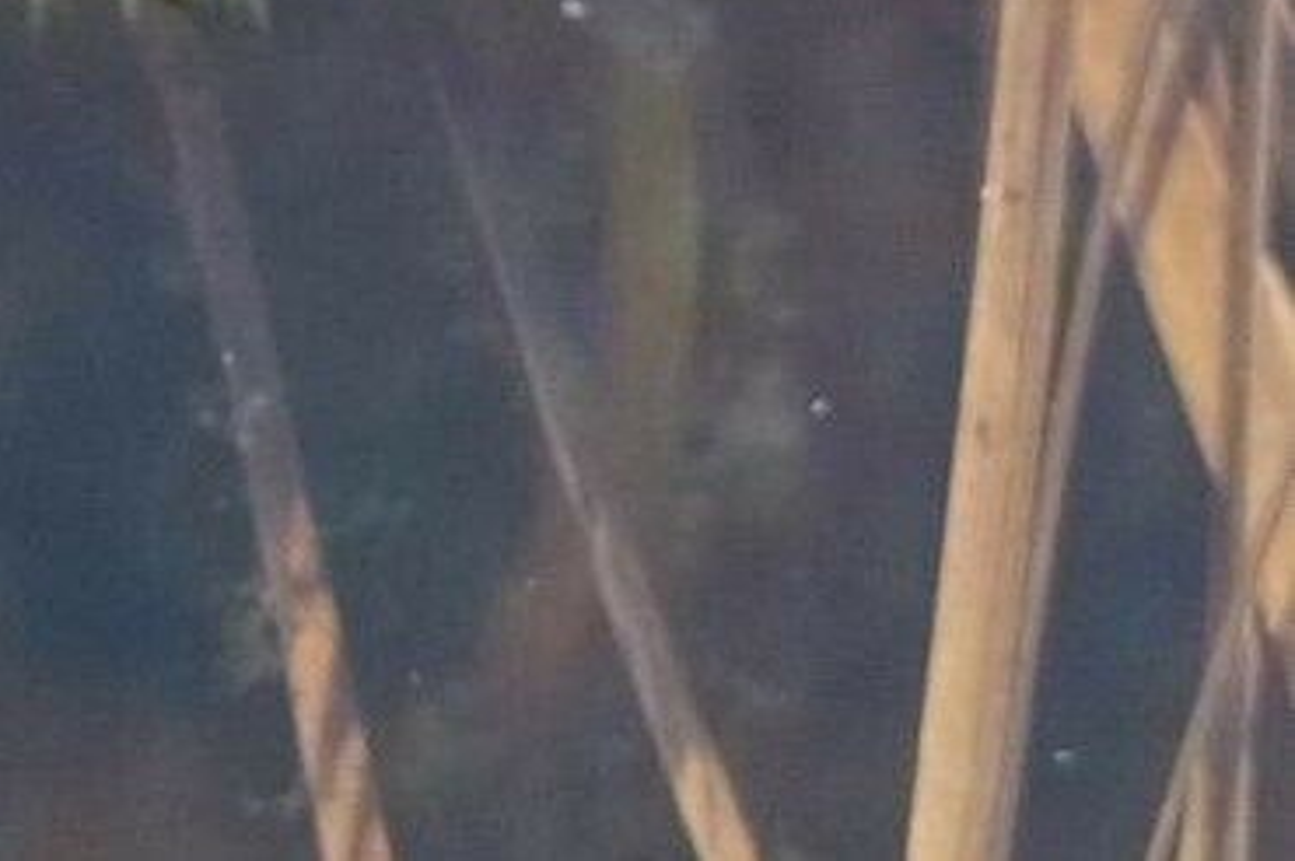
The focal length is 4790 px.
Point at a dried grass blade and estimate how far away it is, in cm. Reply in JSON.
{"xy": [603, 516], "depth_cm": 13.3}
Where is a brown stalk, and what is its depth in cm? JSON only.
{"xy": [1149, 162], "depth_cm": 13.2}
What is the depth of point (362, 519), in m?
0.135
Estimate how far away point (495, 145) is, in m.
0.136
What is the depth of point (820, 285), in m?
0.136
